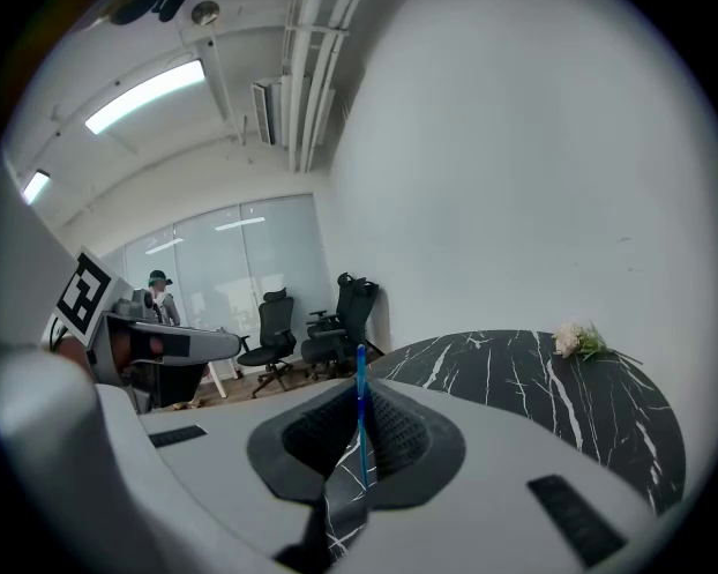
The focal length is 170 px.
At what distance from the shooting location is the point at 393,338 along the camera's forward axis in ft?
5.15

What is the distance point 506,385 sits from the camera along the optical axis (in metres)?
0.30

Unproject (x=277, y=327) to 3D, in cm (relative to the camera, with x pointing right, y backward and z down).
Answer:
(-101.3, -202.7, 49.8)

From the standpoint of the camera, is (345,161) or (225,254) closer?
(345,161)

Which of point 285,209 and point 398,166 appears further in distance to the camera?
point 285,209

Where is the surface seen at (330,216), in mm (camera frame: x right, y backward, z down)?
(-434, -2572, -1084)

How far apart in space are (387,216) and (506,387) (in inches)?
48.65

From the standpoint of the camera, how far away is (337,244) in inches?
101.71

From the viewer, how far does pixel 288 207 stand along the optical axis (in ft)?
7.83

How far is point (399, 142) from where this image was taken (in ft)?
2.99

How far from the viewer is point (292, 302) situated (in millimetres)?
2164

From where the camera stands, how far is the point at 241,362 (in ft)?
5.01

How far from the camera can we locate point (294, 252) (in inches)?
95.56

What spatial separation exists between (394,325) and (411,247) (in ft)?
2.36

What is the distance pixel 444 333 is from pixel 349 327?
1.05 meters

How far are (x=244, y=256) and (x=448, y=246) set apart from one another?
2.49m

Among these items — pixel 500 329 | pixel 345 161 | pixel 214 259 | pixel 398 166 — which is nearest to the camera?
pixel 500 329

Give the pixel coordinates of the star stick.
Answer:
(360, 381)
